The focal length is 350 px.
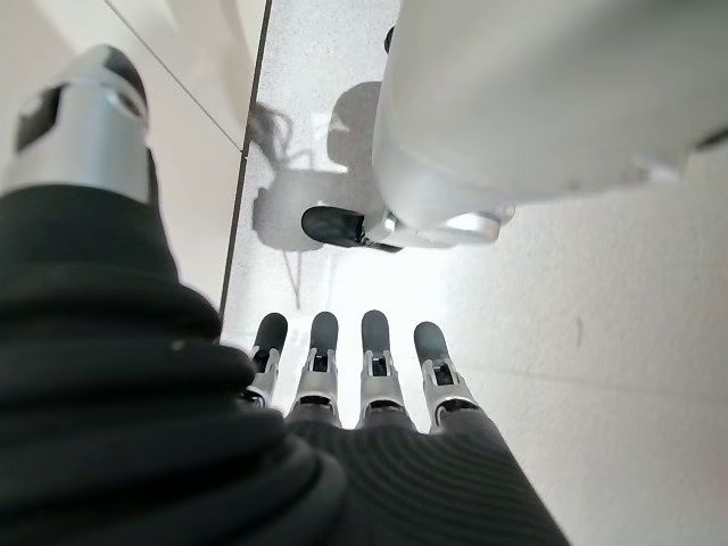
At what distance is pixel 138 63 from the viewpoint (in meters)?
0.292

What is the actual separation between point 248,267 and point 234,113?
0.245 meters

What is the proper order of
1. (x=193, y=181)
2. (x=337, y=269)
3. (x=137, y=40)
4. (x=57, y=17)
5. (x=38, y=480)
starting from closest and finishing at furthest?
(x=38, y=480) < (x=57, y=17) < (x=137, y=40) < (x=193, y=181) < (x=337, y=269)

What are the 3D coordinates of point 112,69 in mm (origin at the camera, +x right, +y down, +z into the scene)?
(-51, -41, 82)

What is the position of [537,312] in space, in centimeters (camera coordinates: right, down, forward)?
(34.7, 10.4, 64.1)

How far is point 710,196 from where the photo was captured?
684 millimetres

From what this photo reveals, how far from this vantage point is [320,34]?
2.085 ft

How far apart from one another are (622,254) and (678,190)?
0.538 feet

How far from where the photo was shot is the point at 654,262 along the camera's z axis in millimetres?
667

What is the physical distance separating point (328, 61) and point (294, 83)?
0.072 metres

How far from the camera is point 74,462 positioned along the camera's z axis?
1.69 inches

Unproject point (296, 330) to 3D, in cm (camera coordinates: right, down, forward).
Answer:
(-7.4, 13.3, 61.2)

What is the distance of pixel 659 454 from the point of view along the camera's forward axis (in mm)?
651

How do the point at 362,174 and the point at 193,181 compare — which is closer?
the point at 193,181

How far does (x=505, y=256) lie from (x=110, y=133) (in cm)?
66.2

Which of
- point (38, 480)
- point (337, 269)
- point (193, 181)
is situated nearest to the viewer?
point (38, 480)

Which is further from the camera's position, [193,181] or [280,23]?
[280,23]

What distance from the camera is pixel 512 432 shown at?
62.7 cm

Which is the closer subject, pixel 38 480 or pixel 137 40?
pixel 38 480

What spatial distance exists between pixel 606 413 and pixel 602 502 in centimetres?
15.0

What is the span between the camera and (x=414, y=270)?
0.626 meters

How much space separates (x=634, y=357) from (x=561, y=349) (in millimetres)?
134

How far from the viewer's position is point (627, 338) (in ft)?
2.148
